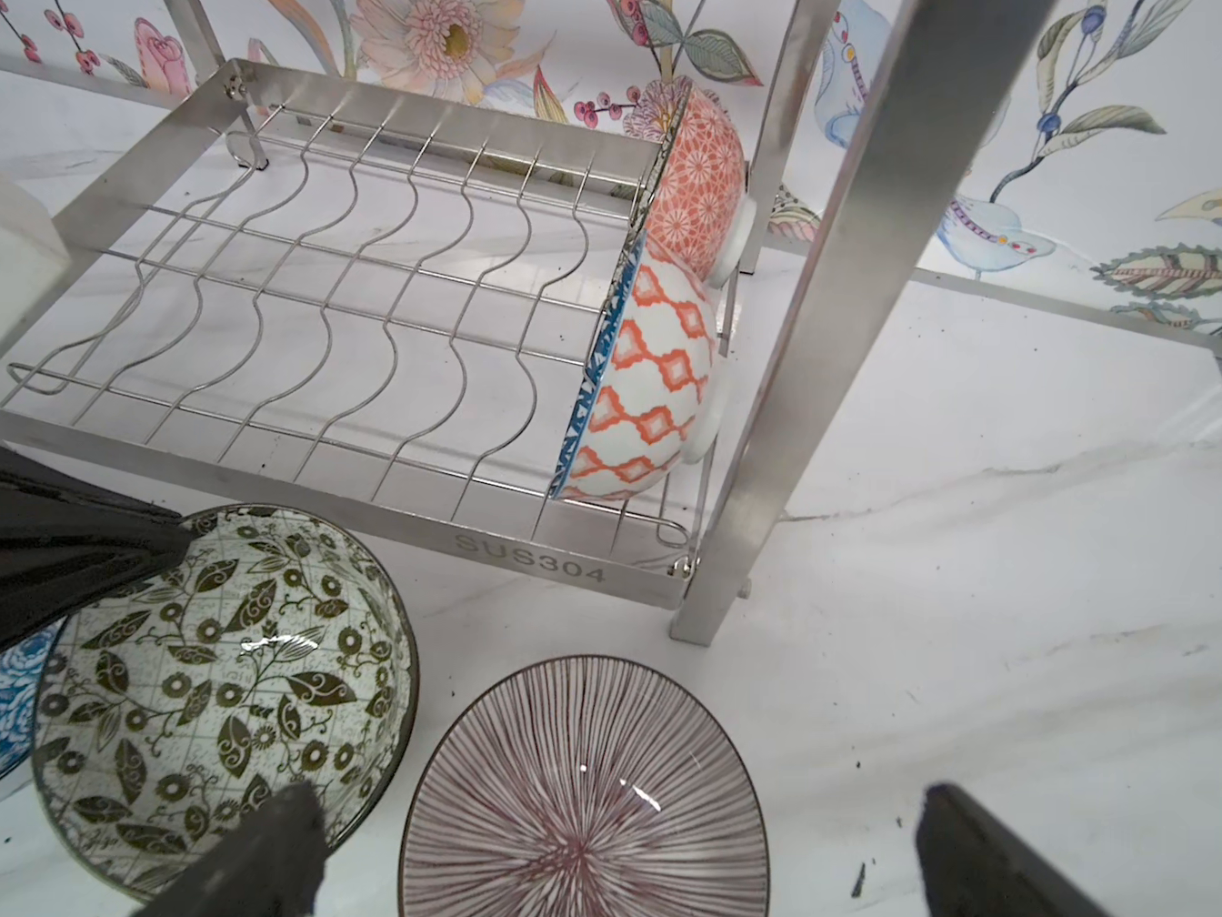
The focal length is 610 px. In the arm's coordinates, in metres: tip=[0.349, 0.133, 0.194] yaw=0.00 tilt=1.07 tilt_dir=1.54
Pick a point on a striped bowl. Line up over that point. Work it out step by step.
Striped bowl: at (582, 859)
Where the gripper would land: (583, 876)
Offset right in the image ≈ 0.000 m
Offset up in the image ≈ 0.006 m
Image right, in the arm's axes = (cos(yaw), sin(yaw)) = (cos(0.00), sin(0.00)) = (1.000, 0.000)
Image up, in the arm's axes = (-sin(yaw), cos(yaw)) = (0.000, 1.000)
Move = offset right · image right + offset up · image up = 0.000 · (1.000, 0.000) + 0.006 · (0.000, 1.000) = (0.000, 0.006) m
New position = tip + move = (0.349, 0.133) + (0.000, 0.006) = (0.349, 0.139) m
Distance to move = √(0.000² + 0.006²) = 0.006 m
Lined up before moving (within 0.02 m)? 0.006 < 0.02, so yes
